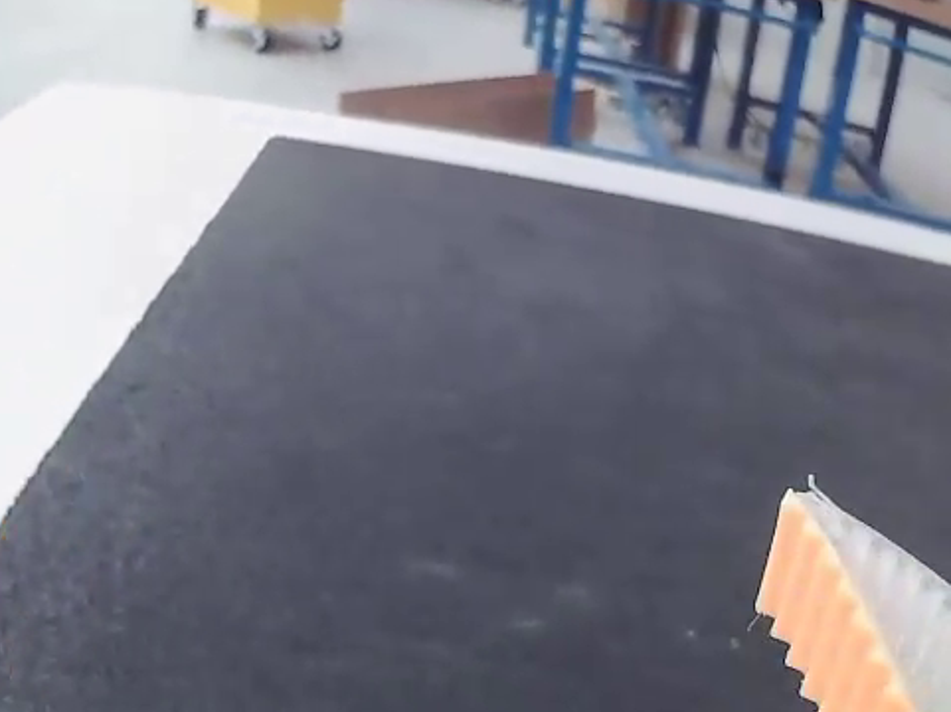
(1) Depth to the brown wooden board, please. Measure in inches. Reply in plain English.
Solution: Depth: 120.1 inches.
